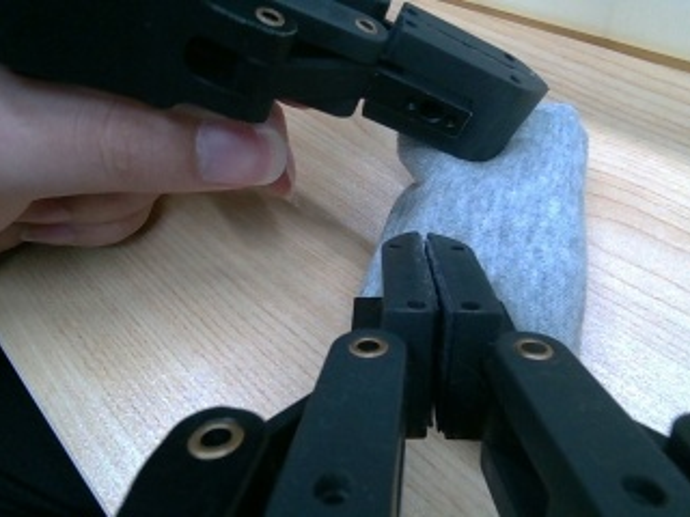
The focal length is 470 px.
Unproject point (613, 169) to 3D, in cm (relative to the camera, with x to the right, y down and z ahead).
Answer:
(8.4, -2.8, 14.0)

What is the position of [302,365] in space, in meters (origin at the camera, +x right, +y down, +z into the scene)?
(-0.011, 0.028, 0.125)

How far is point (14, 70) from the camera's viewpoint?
9.4cm

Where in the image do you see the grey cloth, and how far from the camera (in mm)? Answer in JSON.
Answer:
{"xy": [509, 216], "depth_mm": 99}

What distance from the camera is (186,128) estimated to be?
98mm

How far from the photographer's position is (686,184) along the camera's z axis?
5.17 inches

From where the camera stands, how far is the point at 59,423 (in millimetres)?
131

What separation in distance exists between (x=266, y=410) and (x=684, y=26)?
0.178m

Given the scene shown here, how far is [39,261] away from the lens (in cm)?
16.7

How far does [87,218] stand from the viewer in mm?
143

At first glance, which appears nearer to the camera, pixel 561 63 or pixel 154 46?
pixel 154 46

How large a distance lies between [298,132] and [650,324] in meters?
0.133

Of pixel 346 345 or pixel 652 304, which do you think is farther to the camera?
pixel 652 304

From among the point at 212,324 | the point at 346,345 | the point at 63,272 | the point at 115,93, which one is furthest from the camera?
the point at 63,272

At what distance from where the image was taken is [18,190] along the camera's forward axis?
0.346ft

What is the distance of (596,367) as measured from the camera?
10.8cm

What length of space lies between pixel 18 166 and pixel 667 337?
0.492ft

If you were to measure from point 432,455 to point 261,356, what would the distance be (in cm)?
5.2
